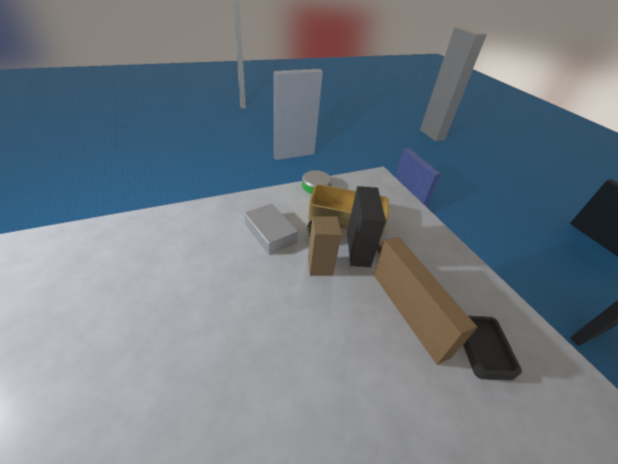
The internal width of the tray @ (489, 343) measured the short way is 6cm.
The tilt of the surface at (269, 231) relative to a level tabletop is 0 deg.
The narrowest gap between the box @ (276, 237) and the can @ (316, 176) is 14cm.
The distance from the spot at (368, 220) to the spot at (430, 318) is 21cm.
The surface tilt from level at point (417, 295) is 90 deg.
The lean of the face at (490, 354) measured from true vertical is 90 deg.
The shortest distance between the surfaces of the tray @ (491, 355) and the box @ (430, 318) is 3cm.
